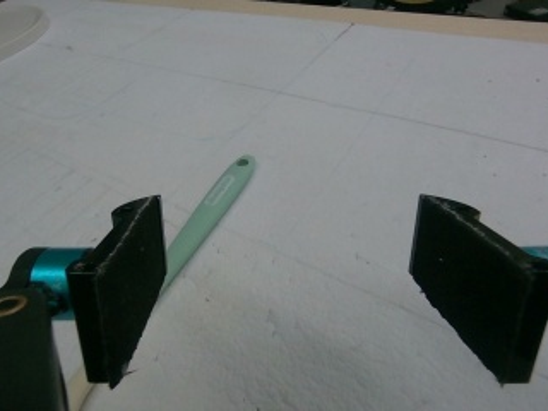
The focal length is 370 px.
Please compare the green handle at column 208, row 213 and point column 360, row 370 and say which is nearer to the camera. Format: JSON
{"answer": "point column 360, row 370"}
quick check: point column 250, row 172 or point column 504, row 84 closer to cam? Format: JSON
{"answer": "point column 250, row 172"}
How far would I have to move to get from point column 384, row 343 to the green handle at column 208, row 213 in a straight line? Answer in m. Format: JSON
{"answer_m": 0.105}
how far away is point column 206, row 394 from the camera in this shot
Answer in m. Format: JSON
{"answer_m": 0.134}
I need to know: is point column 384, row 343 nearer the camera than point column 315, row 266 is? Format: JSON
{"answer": true}
